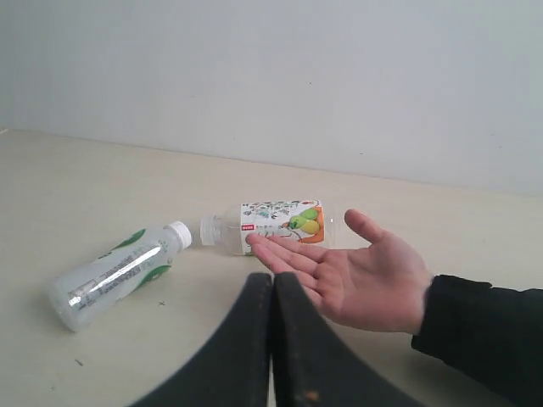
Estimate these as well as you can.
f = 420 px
What's the actual width across the bottle at (x=86, y=292)? (Unit: centimeters) Number only.
Answer: 5.5
wondering how long the bottle at (x=86, y=292) is
(Unit: centimeters) Number only.
Answer: 18.2
